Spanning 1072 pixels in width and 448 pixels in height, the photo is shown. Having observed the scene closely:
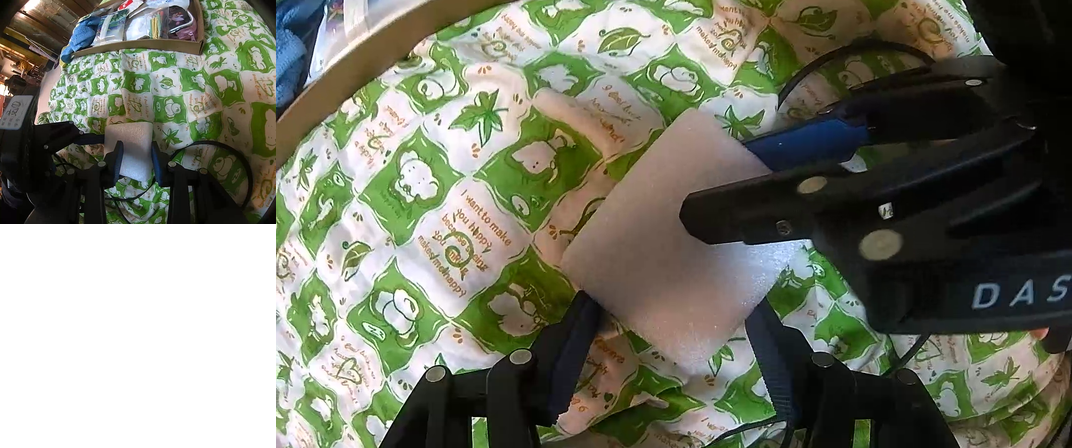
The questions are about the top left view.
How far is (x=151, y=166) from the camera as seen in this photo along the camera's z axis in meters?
0.115

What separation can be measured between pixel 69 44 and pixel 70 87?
0.385ft

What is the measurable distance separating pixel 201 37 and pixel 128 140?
16.6 cm

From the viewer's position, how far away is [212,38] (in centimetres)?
9.4

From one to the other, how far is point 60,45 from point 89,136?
226.9 centimetres

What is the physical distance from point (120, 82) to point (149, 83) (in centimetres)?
4.8

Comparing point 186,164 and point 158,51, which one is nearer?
point 186,164

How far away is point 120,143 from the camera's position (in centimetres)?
11.1

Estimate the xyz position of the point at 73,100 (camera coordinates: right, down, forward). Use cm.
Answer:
(-14.6, -3.4, 20.7)

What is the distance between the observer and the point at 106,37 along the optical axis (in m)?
0.152

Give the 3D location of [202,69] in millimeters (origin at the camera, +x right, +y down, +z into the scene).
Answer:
(87, -62, 116)

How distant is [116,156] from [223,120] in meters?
0.108

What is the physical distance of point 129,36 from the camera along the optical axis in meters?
0.143

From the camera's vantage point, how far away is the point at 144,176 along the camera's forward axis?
113 mm

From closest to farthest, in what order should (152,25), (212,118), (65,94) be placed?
1. (212,118)
2. (152,25)
3. (65,94)

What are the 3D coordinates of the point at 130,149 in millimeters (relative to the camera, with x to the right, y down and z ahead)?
(-9, 40, 121)

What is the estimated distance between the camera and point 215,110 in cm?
8.9

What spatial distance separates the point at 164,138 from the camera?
0.124 metres

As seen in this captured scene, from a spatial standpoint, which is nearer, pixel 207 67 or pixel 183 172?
pixel 183 172

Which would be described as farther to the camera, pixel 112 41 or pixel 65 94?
pixel 65 94

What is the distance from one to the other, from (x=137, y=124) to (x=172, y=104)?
0.051 m

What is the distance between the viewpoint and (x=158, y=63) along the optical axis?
0.143 meters

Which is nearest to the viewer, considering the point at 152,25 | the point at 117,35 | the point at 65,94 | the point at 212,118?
the point at 212,118
